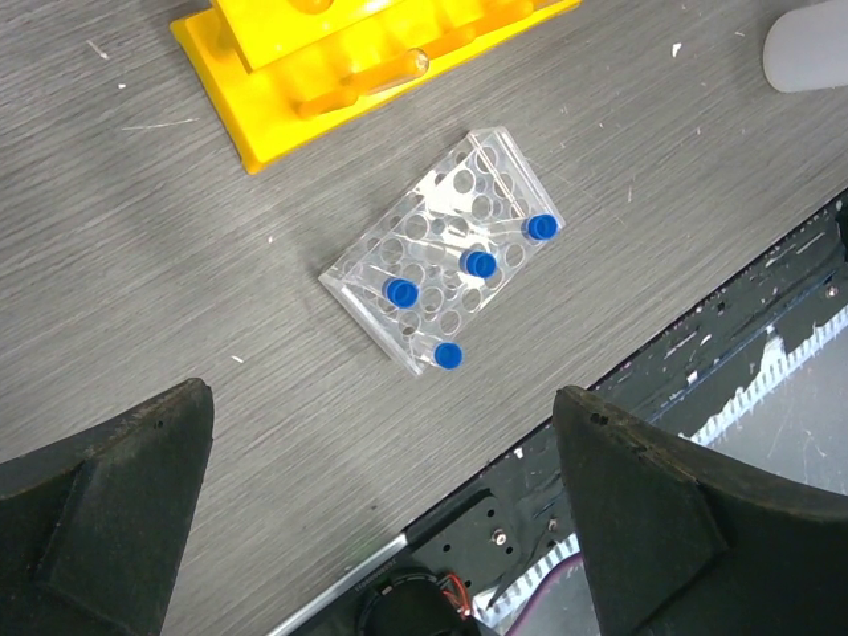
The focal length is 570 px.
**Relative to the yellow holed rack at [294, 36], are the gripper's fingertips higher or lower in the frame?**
In the frame, the gripper's fingertips appear lower than the yellow holed rack at [294, 36].

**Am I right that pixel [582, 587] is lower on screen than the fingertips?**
Yes.

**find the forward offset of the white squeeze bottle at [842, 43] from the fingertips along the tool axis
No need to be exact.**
Along the gripper's pointing direction, the white squeeze bottle at [842, 43] lies ahead of the fingertips by 31 centimeters.

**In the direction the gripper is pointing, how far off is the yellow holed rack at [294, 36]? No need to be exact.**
Ignoring sideways offset, the yellow holed rack at [294, 36] is ahead of the fingertips along the gripper's pointing direction by 14 centimeters.

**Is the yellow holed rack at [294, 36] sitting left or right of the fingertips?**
To line up with the yellow holed rack at [294, 36], the gripper must shift left.

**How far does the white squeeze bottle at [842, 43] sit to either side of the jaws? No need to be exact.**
For the fingers to line up with the white squeeze bottle at [842, 43], the hand should shift 31 centimeters right.

